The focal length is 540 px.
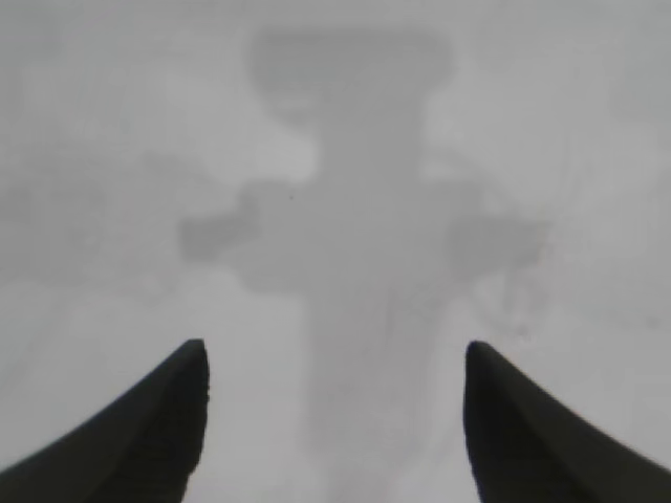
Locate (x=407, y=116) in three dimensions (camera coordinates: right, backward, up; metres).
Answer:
(0.033, -0.261, 0.060)

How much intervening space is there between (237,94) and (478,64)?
11.6 centimetres

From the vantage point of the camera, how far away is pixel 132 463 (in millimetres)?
80

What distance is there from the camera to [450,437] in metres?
0.295

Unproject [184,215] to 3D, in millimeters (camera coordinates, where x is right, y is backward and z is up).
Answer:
(-79, -275, 13)

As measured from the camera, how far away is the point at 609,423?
291 millimetres

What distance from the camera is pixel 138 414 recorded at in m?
0.088

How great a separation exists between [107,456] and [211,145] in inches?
8.21

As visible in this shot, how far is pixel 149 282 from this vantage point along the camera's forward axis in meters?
0.283

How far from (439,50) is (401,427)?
196mm

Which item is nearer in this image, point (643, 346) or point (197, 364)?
point (197, 364)

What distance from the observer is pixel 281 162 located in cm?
26.8

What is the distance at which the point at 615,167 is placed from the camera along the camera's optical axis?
10.37 inches

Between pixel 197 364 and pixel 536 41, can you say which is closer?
pixel 197 364

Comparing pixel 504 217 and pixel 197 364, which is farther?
pixel 504 217

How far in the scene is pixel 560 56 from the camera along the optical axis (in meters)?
0.254

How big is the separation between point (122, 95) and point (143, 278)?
0.092 m

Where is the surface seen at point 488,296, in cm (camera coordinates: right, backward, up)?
(7.7, -27.8, -2.9)

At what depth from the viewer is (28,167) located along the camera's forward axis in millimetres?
272

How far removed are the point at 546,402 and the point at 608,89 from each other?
21.1 cm

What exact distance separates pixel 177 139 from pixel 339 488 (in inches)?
8.20
